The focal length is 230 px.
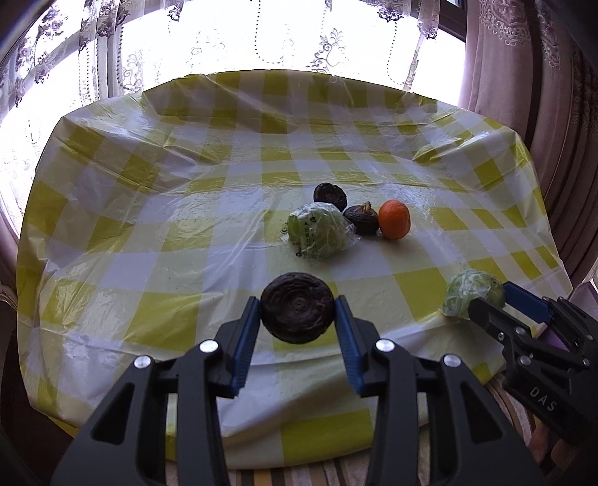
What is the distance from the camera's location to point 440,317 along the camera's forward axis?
6.53 inches

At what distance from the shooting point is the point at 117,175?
0.802 ft

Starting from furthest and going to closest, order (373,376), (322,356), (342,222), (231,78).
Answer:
(231,78), (342,222), (322,356), (373,376)

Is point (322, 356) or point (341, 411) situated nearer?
point (341, 411)

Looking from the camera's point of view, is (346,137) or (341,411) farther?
(346,137)

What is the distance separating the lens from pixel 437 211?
0.294 metres

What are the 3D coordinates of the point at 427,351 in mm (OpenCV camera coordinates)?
(100, 81, 144)

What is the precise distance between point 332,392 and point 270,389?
39mm

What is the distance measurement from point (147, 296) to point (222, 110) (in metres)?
0.436

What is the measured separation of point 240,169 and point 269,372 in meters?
0.322

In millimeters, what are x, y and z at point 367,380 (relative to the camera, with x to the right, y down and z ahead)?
(23, 44, 65)

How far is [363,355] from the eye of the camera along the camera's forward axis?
0.073 metres

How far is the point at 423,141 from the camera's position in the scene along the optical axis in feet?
1.507

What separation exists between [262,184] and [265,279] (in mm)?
176

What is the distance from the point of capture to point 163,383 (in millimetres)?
61

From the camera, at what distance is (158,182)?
0.969 ft

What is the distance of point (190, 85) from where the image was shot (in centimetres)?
39.4

